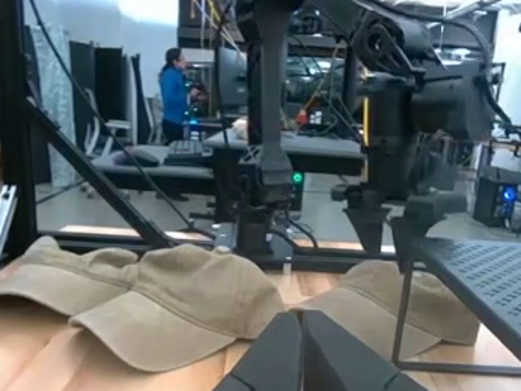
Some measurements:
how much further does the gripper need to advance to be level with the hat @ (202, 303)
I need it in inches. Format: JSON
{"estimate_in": 15}
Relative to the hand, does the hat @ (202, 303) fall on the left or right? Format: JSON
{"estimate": "left"}
